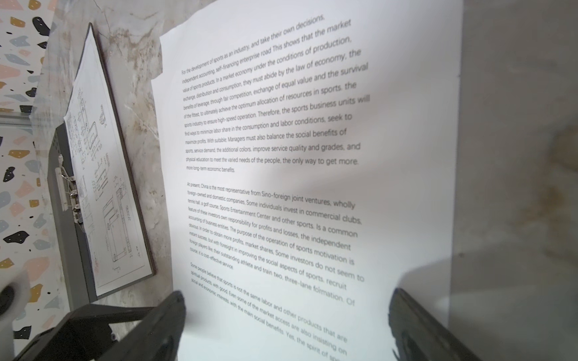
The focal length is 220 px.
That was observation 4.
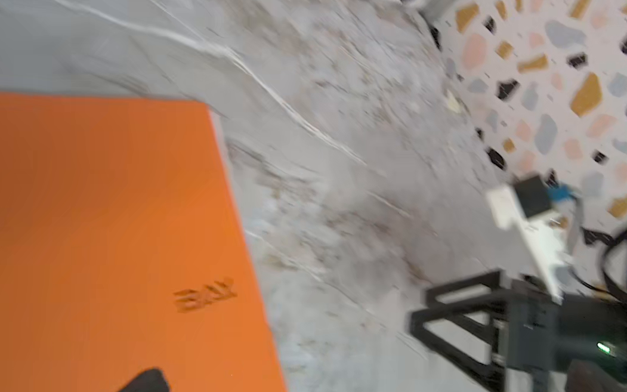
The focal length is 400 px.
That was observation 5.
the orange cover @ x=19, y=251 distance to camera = 10.3 inches
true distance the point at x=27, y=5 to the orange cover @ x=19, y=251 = 6.8 inches
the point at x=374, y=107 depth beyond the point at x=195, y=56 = 4.6 inches
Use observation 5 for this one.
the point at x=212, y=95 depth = 14.7 inches
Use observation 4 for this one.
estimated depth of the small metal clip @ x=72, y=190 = 15.0 inches
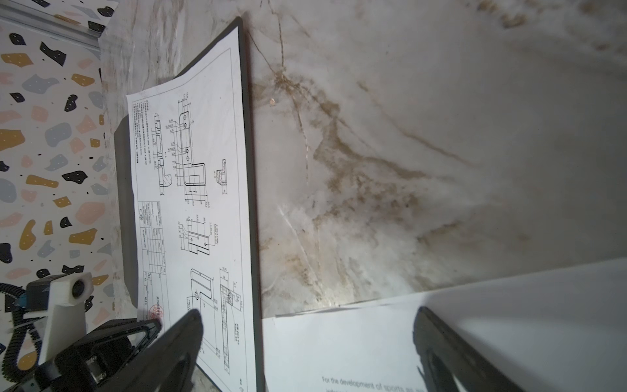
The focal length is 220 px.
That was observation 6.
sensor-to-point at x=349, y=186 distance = 4.5 inches
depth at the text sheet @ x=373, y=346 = 4.4 inches
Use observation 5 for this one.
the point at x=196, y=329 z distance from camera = 11.7 inches
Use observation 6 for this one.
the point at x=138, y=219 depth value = 13.7 inches
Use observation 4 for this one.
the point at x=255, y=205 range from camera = 5.6 inches
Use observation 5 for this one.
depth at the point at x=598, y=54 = 21.1 inches
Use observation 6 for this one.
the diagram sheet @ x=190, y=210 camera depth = 9.2 inches
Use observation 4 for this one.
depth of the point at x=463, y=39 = 3.0 inches
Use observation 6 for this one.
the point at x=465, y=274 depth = 3.3 inches
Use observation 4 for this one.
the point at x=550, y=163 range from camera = 2.7 inches
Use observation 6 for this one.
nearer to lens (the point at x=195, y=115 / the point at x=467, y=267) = the point at x=467, y=267
